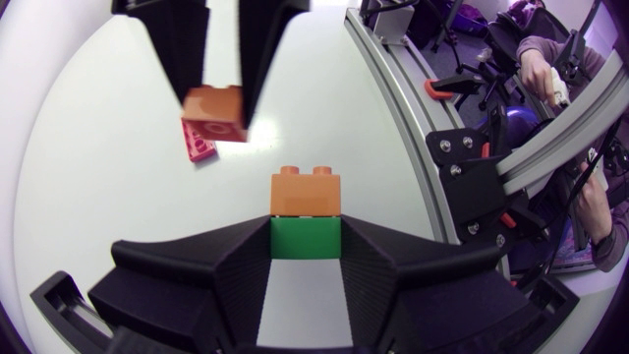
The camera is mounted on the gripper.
How big is the orange brick at column 307, row 190 along its longest side?
1.3 inches
Any idea how wide the orange brick at column 307, row 190 is?
0.8 inches
What's the z-distance of the orange brick at column 307, row 190 from the camera?
4.1 inches
Can you tell me whether the green brick at column 306, row 238 or the red flat brick at column 197, row 145 is closer to the camera?
The green brick
